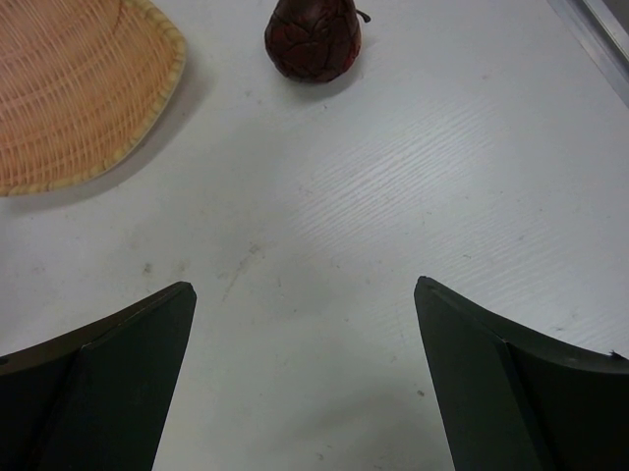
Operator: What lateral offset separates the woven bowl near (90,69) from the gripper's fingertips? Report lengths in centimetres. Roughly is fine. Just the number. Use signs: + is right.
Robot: -20
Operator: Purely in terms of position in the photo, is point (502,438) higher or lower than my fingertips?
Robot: lower
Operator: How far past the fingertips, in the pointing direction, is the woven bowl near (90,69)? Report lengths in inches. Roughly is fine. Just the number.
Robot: 10
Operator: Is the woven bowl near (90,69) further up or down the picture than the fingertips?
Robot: up
